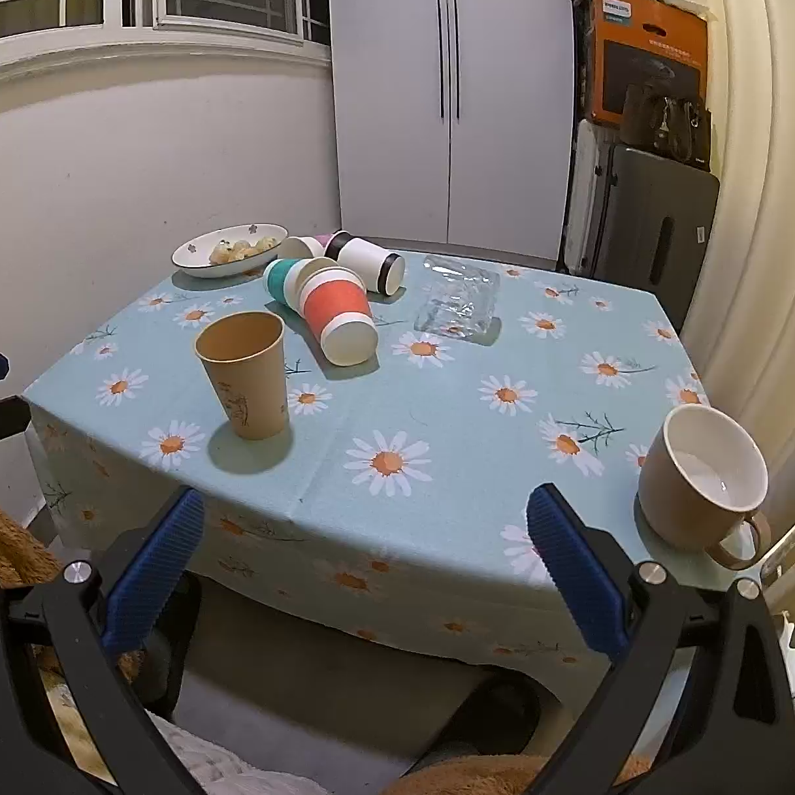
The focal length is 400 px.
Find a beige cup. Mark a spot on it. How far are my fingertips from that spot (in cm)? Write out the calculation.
Where the fingertips would meet: at (366, 491), depth ≈ 12.9 cm
Beige cup: at (257, 395), depth ≈ 29.2 cm
Ahead = object depth − fingertip depth = 29.2 − 12.9 = 16.3 cm
Right of the fingertips ≈ -8.0 cm
Down from the fingertips ≈ -2.5 cm
Distance = √(ahead² + right² + down²) = √(16.3² + (-8.0)² + (-2.5)²) = 18.3 cm
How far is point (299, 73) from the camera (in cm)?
119.2
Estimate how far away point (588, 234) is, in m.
1.209
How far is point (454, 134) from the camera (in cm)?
137.7
